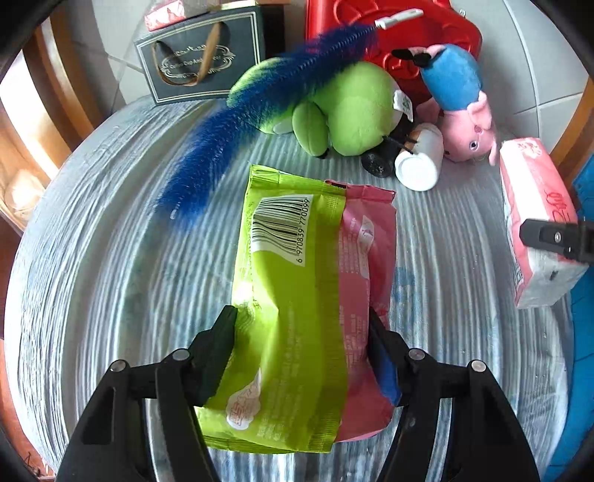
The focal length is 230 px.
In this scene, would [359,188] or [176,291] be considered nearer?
[359,188]

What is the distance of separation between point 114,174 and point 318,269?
1.219 ft

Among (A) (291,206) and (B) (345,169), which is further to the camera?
(B) (345,169)

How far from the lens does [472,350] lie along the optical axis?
0.499 feet

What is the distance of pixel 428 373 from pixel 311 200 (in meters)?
0.10

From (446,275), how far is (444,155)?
0.654ft

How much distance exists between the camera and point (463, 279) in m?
0.18

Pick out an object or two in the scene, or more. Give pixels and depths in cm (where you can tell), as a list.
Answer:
- dark gift bag (200, 59)
- green plush (349, 108): 18.9 cm
- blue feather duster (259, 111): 18.0 cm
- pale striped bedcover (111, 241): 20.8 cm
- red case (401, 33)
- white bottle (419, 163): 20.1 cm

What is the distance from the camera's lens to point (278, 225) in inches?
4.18

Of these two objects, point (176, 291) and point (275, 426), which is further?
point (176, 291)

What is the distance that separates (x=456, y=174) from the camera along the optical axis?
0.25m

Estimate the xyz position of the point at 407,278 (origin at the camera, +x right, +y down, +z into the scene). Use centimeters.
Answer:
(10.0, 2.5, 18.8)

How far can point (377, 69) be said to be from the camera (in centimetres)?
17.6

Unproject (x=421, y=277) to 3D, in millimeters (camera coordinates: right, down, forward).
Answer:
(115, 24, 188)

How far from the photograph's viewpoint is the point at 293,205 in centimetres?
11.2

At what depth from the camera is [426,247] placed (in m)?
0.20

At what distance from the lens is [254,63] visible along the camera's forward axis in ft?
0.91

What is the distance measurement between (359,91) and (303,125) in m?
0.07
